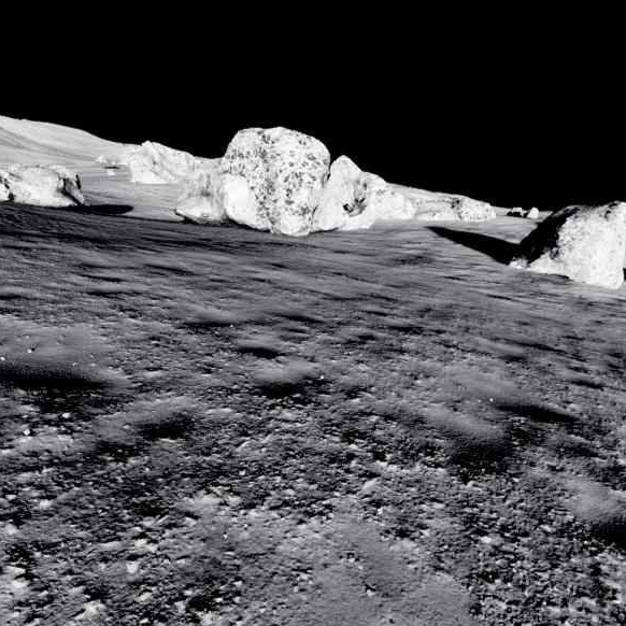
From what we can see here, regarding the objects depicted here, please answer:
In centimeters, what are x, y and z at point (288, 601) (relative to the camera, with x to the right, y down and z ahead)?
(-13, 155, 187)

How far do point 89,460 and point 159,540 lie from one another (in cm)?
89

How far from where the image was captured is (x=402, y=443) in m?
3.44

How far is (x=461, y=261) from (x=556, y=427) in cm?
1931

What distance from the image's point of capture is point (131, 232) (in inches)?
558

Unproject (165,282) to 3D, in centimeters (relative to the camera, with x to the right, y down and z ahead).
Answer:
(-323, -68, 743)

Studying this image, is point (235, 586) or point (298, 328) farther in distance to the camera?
point (298, 328)

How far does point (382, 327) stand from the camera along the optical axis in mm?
7209

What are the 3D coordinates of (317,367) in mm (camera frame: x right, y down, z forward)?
(63, 745, 4764)

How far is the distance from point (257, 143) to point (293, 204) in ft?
16.0

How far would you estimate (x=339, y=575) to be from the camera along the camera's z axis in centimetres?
205

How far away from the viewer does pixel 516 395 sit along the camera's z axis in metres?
5.14

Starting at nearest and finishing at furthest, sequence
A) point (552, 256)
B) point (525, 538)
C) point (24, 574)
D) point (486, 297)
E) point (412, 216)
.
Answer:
point (24, 574) → point (525, 538) → point (486, 297) → point (552, 256) → point (412, 216)

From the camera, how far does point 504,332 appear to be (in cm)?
877

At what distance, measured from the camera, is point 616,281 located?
65.6ft

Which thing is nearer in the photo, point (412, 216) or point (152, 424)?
point (152, 424)

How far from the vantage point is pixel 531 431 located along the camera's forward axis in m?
4.18

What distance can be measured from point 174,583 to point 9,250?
8.99 meters

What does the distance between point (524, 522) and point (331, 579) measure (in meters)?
1.72

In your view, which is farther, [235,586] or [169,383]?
[169,383]

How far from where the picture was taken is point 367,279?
12764 millimetres

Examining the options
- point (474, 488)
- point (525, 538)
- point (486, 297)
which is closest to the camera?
point (525, 538)

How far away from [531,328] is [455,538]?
29.8 feet
